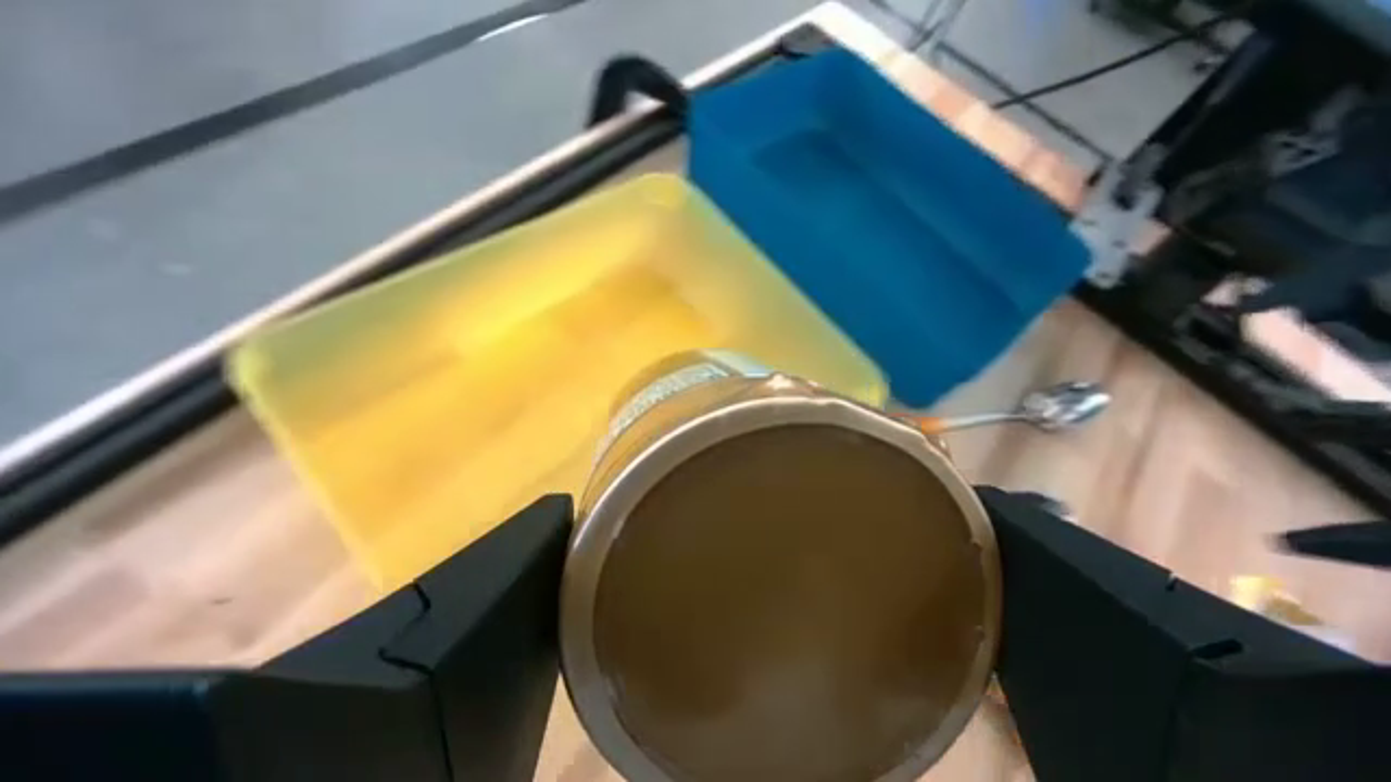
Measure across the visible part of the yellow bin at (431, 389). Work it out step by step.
Physical span ≈ 26.8 cm
Opposite edges: (295, 466), (786, 279)
Span in the image = √((786 − 295)² + (466 − 279)²) = 525 px
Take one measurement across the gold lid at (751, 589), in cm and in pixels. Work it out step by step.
Physical span ≈ 5.4 cm
Opposite edges: (564, 589), (998, 589)
Span in the image = 998 − 564 = 434 px
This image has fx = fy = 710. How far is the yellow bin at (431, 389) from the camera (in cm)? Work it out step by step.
Depth = focal length × physical span ÷ span in the image = 710 × 26.8 ÷ 525 = 36.2 cm
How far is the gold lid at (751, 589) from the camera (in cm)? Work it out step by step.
Depth = focal length × physical span ÷ span in the image = 710 × 5.4 ÷ 434 = 8.8 cm
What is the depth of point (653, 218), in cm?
43.1
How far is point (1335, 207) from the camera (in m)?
0.426
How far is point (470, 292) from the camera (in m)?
0.371
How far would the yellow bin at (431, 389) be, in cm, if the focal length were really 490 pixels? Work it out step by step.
Depth = focal length × physical span ÷ span in the image = 490 × 26.8 ÷ 525 = 25.0 cm
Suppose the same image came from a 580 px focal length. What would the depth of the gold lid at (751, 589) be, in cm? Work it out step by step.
Depth = focal length × physical span ÷ span in the image = 580 × 5.4 ÷ 434 = 7.2 cm
